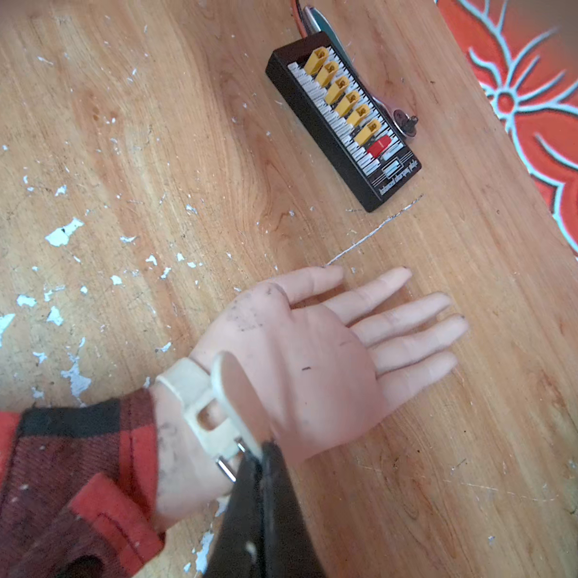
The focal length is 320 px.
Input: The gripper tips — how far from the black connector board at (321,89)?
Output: About 26.9 cm
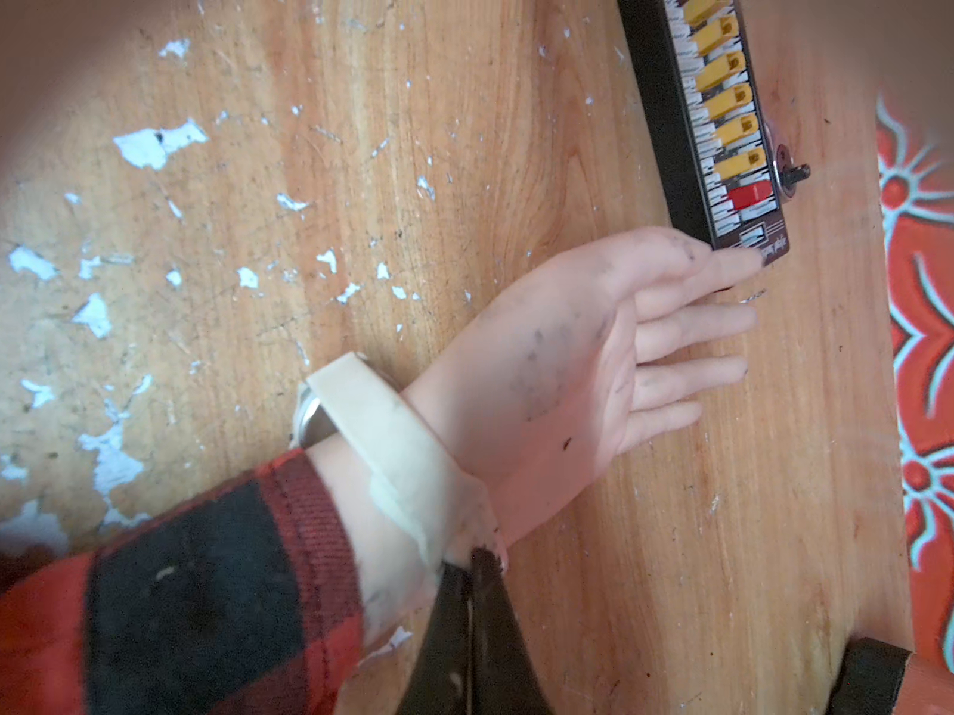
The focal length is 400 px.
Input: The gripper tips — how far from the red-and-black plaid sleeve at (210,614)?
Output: About 5.4 cm
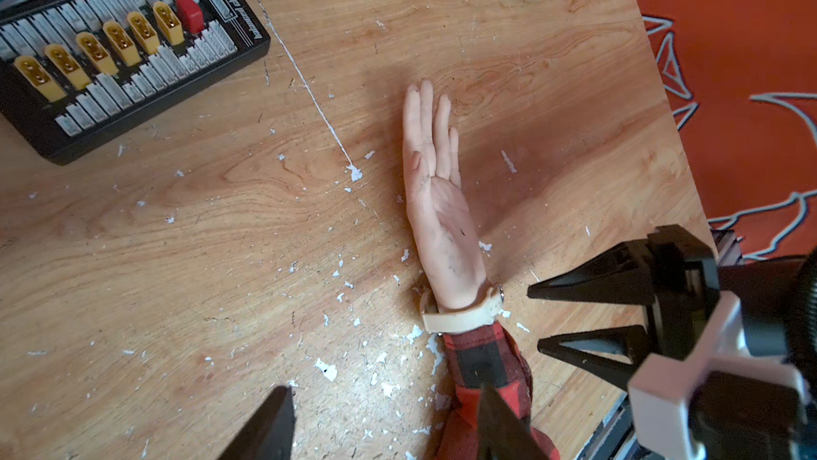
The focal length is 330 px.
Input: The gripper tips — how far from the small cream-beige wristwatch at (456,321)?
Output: About 17.0 cm
